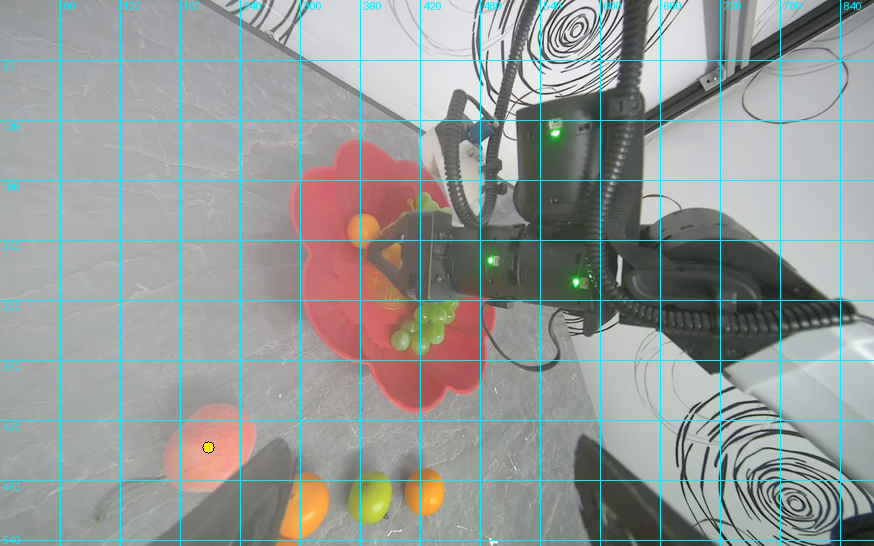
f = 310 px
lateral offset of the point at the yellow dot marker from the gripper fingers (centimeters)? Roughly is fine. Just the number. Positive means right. -11
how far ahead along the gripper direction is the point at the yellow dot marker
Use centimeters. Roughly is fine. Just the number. 4
